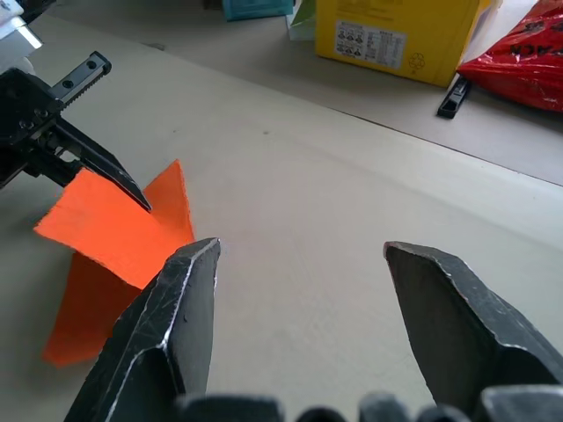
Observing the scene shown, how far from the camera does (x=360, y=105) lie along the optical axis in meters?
0.31

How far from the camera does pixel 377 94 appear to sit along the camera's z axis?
0.33 meters

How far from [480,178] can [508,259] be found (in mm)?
70

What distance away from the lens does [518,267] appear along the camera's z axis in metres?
0.19

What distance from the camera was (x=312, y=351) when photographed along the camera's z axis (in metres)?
0.17

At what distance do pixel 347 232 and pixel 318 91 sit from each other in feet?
0.56

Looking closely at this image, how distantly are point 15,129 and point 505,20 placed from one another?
470 mm

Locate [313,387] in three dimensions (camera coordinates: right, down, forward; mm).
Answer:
(14, 82, 158)

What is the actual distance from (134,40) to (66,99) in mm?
280

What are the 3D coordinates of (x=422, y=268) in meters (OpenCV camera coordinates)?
(0.033, 0.014, 0.082)

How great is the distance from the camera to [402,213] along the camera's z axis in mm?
224

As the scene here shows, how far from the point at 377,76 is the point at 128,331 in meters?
0.35

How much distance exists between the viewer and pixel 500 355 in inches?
2.30

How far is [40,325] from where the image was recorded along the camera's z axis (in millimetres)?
181

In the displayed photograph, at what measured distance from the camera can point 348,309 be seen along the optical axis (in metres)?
0.18

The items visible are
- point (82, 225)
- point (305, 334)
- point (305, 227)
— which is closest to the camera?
point (82, 225)

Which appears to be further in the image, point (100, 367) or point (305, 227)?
point (305, 227)

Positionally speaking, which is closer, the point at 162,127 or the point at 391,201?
the point at 391,201

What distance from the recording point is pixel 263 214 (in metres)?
0.23

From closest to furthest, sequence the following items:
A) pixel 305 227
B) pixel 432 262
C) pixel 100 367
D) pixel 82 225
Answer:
pixel 100 367 < pixel 432 262 < pixel 82 225 < pixel 305 227

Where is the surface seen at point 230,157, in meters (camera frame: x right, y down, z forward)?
(-0.040, -0.039, 0.267)

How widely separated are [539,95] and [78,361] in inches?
14.41

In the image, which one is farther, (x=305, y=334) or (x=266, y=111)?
(x=266, y=111)
